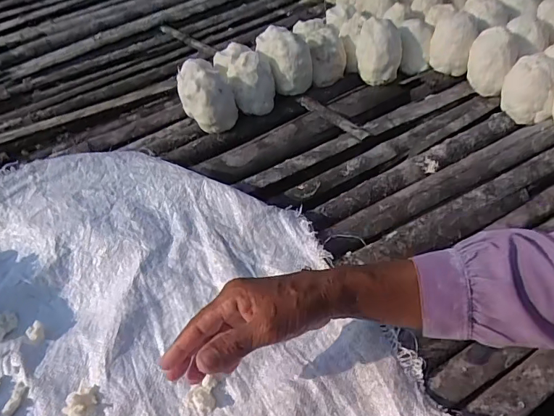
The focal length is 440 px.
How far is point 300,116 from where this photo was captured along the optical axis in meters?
0.771

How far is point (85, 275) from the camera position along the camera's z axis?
1.908ft

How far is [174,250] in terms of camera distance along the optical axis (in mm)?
579

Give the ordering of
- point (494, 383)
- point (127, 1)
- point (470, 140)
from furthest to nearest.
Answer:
1. point (127, 1)
2. point (470, 140)
3. point (494, 383)

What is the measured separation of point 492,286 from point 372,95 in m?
0.517

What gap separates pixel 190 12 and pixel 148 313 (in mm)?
892

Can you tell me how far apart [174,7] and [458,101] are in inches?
31.33

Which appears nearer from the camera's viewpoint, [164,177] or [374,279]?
[374,279]

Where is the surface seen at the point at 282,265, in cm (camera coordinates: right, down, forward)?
(0.6, 7.3, 55.2)

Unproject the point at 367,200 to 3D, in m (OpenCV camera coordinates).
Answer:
(0.132, -0.011, 0.642)

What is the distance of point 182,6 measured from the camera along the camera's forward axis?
3.792 ft

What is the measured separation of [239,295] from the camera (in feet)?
1.206

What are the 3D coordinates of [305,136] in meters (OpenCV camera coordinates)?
(0.049, -0.123, 0.759)

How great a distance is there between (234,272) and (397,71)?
18.99 inches

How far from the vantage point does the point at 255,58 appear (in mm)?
747

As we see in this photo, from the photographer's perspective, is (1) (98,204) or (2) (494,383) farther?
(1) (98,204)

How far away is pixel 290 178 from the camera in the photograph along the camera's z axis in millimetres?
672

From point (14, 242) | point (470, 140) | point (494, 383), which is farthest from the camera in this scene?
point (470, 140)

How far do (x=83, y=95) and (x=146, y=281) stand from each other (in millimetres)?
571

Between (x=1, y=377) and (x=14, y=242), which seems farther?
(x=14, y=242)

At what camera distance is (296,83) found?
2.562 feet

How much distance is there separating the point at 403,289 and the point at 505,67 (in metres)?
0.512

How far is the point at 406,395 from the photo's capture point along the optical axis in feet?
1.450
